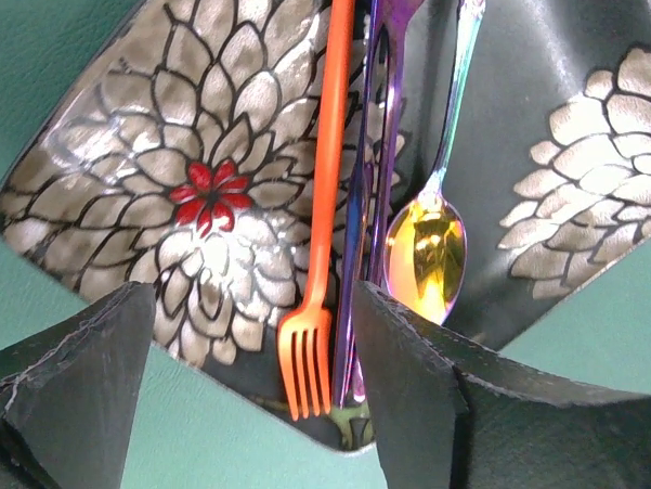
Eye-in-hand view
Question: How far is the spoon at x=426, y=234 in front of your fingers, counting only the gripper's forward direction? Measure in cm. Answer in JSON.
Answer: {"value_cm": 3.1}

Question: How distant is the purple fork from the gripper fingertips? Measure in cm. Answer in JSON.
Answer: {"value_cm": 9.8}

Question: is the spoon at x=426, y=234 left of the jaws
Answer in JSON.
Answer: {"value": false}

